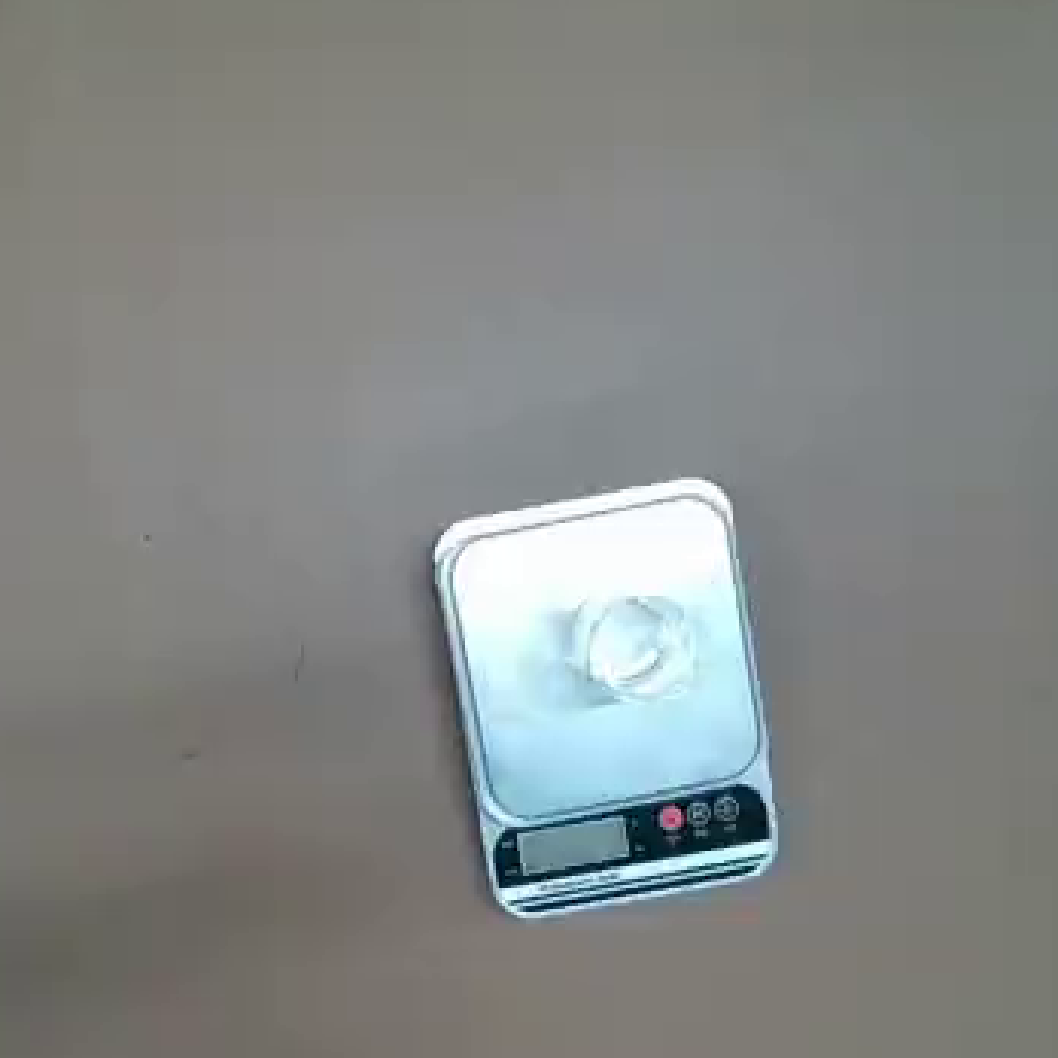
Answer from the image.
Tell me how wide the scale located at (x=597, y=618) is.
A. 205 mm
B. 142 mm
B. 142 mm
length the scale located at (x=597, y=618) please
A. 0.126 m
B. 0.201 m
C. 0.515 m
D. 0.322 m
B. 0.201 m
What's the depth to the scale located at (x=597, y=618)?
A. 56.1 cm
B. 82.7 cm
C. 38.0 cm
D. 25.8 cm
A. 56.1 cm
